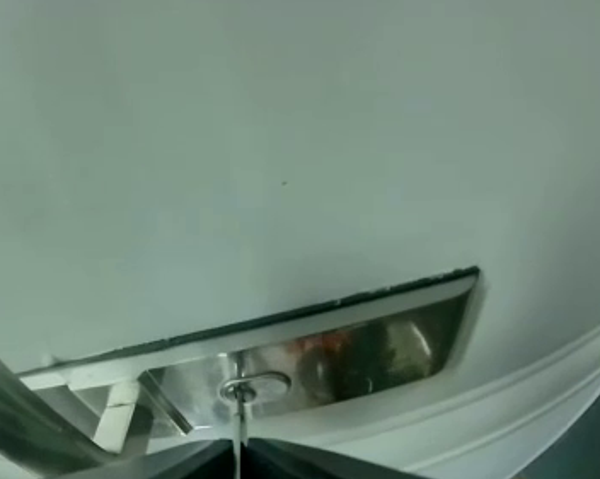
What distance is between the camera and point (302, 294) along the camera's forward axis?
114 millimetres

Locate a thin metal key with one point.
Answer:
(239, 428)

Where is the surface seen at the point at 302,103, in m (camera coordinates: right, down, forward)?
(0.002, -0.046, 0.087)

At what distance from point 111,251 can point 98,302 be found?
29 millimetres

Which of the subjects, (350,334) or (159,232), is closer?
(159,232)

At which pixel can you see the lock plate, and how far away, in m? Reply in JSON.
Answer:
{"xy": [377, 345], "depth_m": 0.123}

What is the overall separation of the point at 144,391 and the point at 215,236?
0.09 meters

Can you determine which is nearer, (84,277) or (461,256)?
(84,277)

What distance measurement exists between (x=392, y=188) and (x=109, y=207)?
10.8cm

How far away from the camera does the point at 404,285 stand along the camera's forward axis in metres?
0.12

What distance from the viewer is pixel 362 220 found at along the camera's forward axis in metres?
0.11

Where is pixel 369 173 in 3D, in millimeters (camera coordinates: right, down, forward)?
(26, -25, 101)

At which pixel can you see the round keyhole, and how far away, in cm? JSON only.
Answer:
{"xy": [244, 387], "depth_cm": 11.4}

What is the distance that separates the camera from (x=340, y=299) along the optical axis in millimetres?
119

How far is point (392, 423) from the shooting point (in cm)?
17.9

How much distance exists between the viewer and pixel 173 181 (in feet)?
0.28

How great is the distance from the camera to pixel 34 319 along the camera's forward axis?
3.32 inches

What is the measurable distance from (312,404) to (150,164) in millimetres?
146

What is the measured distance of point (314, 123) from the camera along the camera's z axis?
0.09 metres

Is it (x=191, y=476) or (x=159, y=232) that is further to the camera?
(x=159, y=232)
